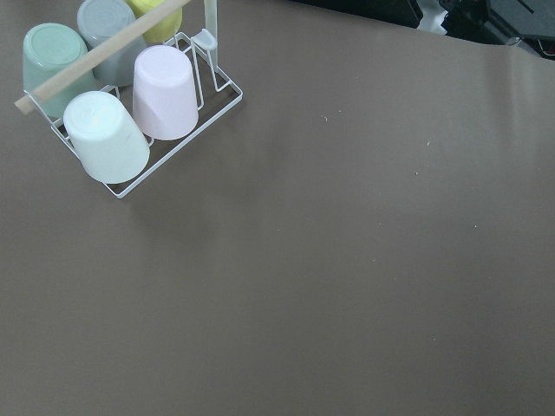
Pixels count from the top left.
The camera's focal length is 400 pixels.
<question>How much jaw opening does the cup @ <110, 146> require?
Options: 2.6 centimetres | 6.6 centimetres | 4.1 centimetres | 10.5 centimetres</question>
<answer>6.6 centimetres</answer>
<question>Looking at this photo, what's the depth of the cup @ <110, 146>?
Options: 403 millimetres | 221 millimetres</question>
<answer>403 millimetres</answer>
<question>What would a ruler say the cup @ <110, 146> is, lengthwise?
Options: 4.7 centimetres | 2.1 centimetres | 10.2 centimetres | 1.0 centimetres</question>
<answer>10.2 centimetres</answer>
